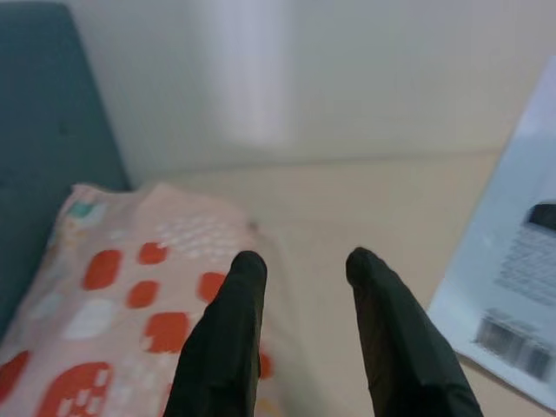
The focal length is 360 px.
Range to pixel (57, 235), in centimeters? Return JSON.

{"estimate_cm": 57.3}

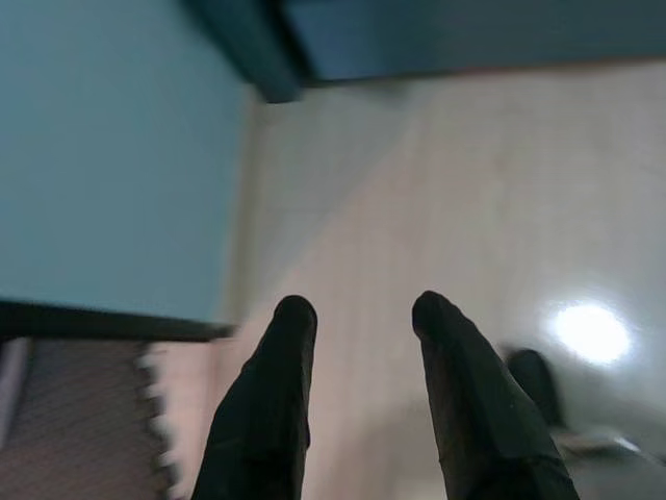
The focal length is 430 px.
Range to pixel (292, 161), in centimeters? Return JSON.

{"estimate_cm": 80.0}

